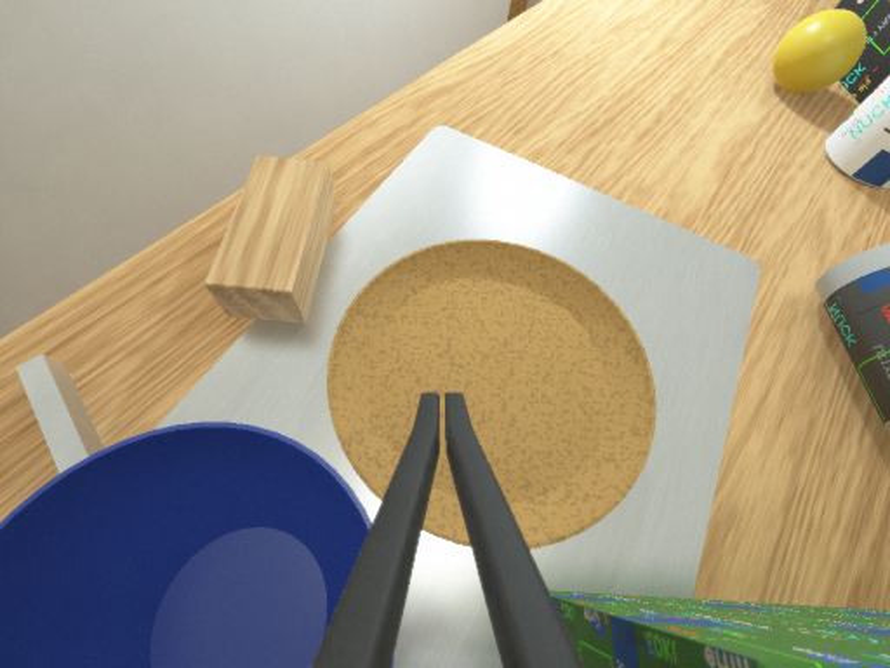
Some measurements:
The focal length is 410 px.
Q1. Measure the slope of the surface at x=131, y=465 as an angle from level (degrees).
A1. 80

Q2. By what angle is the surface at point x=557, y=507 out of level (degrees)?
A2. 28

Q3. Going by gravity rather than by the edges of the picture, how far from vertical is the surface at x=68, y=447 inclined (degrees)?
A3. 90

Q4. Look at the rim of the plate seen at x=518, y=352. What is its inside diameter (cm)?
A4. 18

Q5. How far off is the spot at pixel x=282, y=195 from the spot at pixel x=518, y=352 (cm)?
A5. 18

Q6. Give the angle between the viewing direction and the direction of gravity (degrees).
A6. 28

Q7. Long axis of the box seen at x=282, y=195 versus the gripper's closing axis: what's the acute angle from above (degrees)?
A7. 85

